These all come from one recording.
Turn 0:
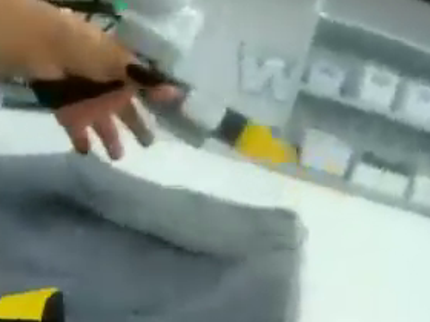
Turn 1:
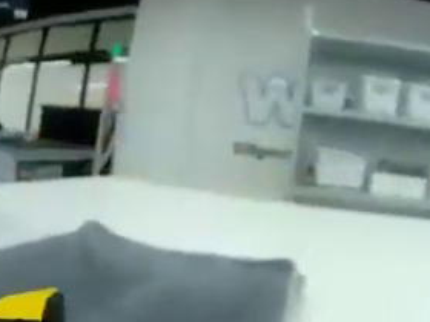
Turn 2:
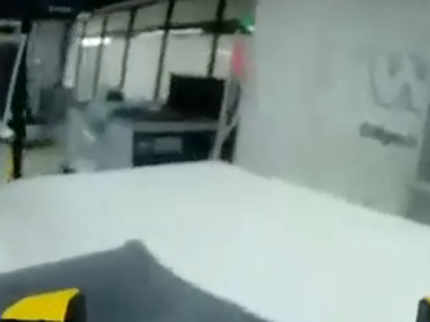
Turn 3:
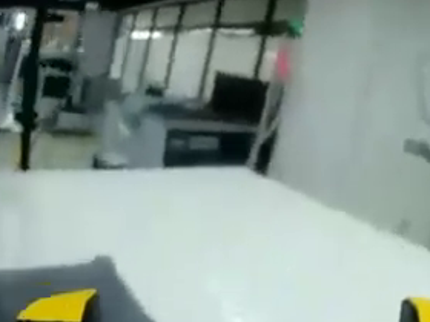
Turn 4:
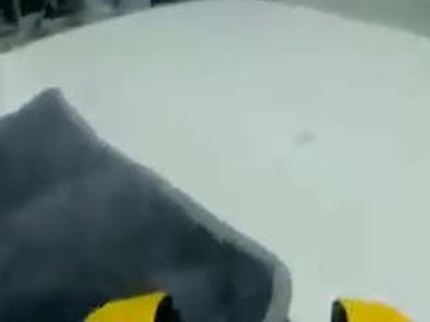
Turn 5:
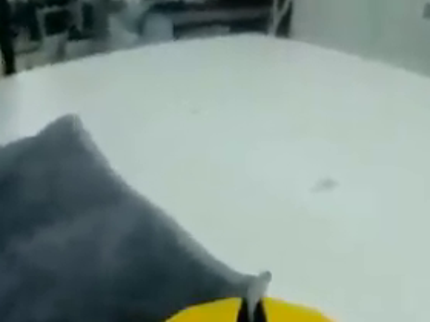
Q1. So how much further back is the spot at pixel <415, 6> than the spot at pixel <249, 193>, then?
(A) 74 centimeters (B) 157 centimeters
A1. (B) 157 centimeters

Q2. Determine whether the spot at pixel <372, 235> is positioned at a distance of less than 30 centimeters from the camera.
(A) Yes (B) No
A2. (A) Yes

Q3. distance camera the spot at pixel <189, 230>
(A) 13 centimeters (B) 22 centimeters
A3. (B) 22 centimeters

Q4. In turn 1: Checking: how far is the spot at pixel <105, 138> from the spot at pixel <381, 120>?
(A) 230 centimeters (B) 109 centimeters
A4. (A) 230 centimeters

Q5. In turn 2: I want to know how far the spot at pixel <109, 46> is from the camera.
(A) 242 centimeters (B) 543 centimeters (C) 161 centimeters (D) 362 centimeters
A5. (B) 543 centimeters

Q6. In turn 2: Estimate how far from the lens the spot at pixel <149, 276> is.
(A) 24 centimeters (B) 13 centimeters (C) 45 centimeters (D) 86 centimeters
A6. (C) 45 centimeters

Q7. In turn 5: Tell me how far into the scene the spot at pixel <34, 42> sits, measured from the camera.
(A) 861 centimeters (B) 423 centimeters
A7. (B) 423 centimeters

